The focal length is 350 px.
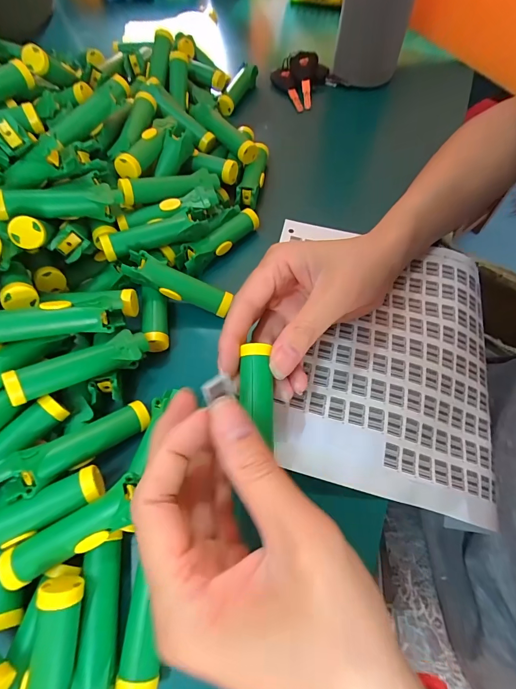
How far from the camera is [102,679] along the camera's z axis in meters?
0.169

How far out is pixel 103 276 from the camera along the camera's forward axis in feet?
0.861

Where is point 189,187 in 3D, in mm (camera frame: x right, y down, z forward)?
(-56, -129, 280)

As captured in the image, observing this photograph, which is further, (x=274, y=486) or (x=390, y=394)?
(x=390, y=394)

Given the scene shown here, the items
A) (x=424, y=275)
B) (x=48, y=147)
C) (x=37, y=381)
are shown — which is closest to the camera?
(x=37, y=381)

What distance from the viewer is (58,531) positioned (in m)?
0.182

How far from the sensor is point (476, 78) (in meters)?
0.444

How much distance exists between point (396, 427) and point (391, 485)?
35 millimetres

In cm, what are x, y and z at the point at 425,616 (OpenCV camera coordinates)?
(13.5, 21.8, 29.5)

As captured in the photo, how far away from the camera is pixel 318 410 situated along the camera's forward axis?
0.759 ft

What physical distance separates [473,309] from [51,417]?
1.043ft

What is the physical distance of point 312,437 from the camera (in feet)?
0.727

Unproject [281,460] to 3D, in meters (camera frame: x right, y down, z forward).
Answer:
(0.014, 0.069, 0.212)

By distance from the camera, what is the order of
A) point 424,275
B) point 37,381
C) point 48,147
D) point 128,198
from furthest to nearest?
1. point 424,275
2. point 128,198
3. point 48,147
4. point 37,381

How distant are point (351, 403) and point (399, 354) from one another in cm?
5.4

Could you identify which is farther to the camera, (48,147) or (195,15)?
(195,15)

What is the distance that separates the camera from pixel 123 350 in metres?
0.225

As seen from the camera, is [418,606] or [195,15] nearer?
[418,606]

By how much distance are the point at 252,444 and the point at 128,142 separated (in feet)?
0.875

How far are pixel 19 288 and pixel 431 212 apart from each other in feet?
0.927

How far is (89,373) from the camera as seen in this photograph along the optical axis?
215 millimetres

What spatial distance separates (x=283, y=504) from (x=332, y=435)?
10.0 cm

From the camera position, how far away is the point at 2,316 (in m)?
0.197
